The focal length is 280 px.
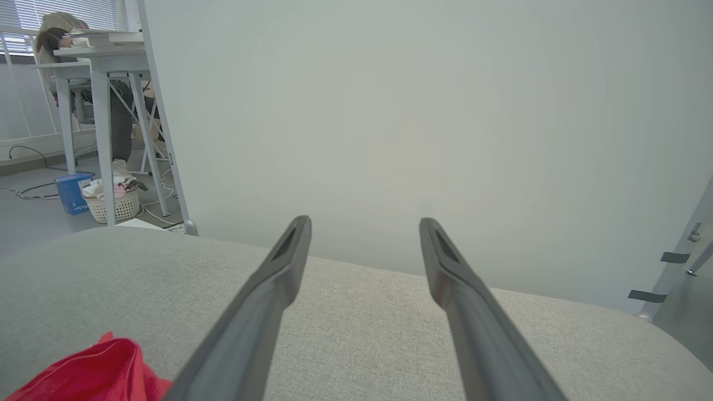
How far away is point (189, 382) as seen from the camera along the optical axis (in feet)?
0.17

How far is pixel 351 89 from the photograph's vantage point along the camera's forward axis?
562mm

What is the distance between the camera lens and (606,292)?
533 millimetres

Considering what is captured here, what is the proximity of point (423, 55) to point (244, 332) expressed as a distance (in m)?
0.55

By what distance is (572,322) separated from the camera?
14.05 inches

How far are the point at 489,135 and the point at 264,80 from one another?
49.1 centimetres

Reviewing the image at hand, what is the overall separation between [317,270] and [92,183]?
5.818 ft

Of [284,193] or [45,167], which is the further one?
[45,167]

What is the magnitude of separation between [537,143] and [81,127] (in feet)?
12.18

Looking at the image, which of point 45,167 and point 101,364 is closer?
point 101,364

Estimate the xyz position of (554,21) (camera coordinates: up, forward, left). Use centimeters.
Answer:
(28.5, 42.1, -32.1)

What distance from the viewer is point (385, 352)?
0.977 feet

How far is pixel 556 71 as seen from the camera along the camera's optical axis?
1.453ft

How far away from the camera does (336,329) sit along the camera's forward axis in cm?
32.5

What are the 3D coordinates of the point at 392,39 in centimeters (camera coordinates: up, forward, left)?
(29.8, 50.7, -7.3)

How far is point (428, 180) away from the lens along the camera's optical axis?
57.2 cm

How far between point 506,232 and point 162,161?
2934 millimetres

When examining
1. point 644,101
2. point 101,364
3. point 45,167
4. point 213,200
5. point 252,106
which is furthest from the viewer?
point 45,167

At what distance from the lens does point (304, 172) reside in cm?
66.3

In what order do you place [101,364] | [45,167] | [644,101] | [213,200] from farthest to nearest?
1. [45,167]
2. [213,200]
3. [644,101]
4. [101,364]

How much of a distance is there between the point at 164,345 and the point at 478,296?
1.152ft

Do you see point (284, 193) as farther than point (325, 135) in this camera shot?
Yes

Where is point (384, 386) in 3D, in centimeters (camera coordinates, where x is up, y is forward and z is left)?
(-18.0, 26.0, -3.0)
